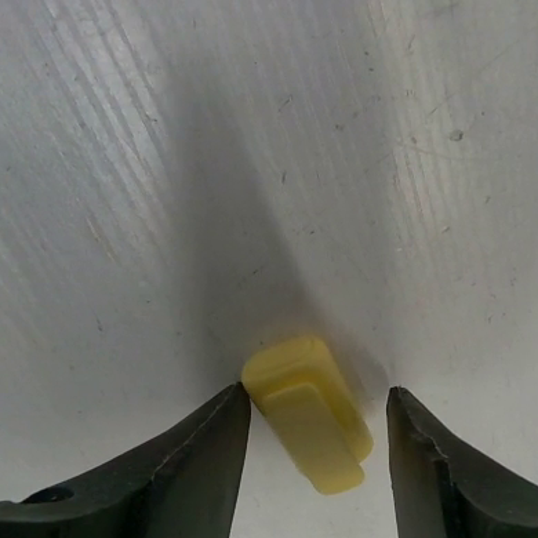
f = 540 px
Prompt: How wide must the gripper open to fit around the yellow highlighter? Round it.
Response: ~2 centimeters

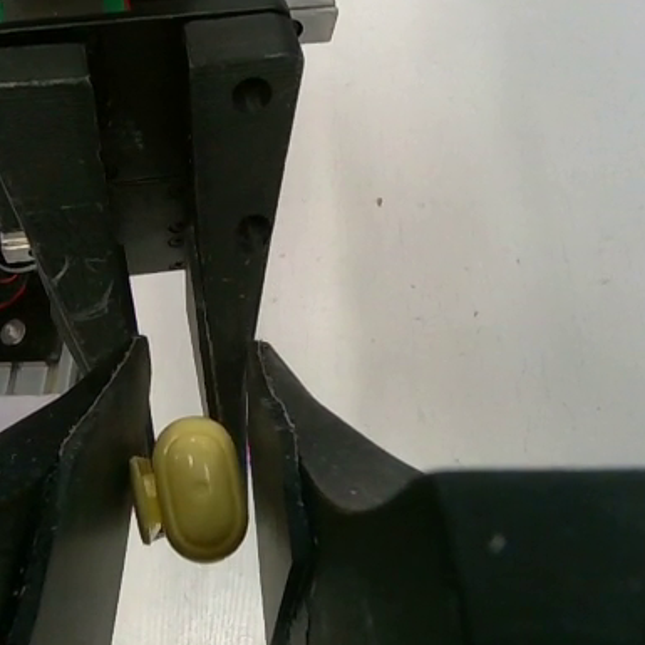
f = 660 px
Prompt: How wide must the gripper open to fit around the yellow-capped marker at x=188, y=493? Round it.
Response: ~2 centimeters

